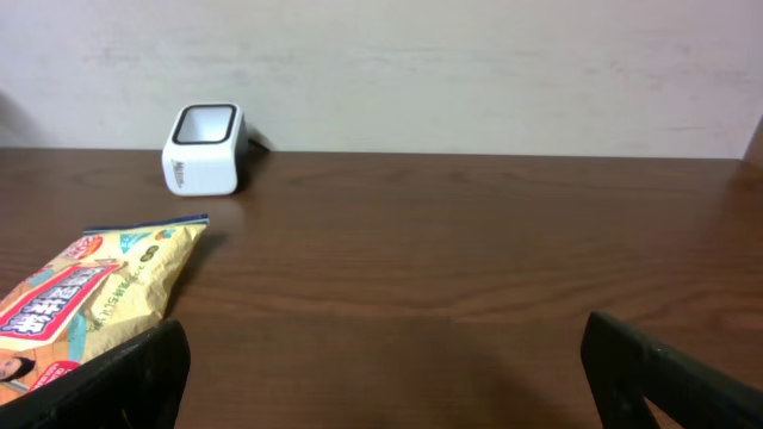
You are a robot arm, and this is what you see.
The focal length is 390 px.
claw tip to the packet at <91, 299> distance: 293 mm
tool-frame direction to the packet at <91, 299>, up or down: down
